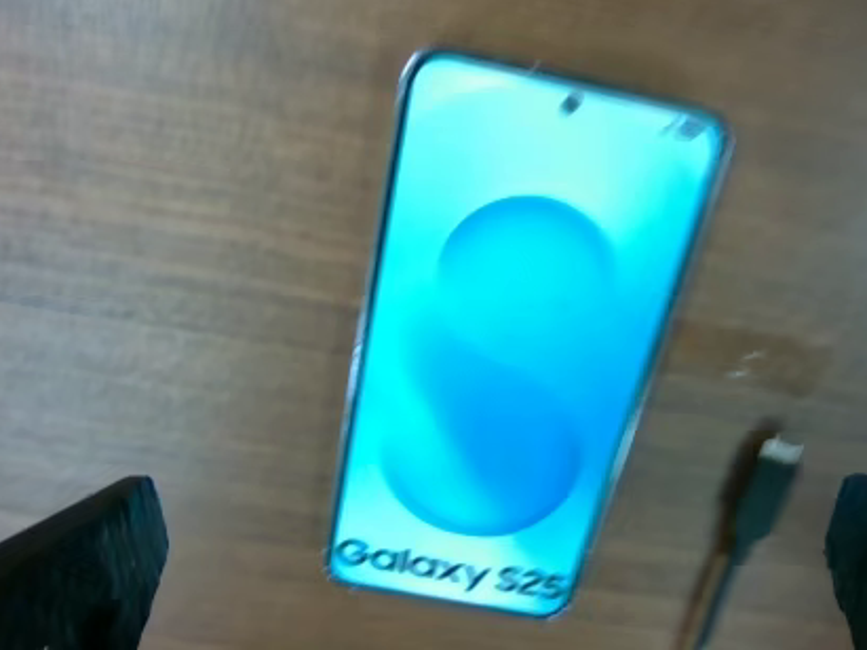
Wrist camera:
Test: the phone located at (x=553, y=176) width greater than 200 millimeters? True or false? false
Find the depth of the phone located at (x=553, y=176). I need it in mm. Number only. 153
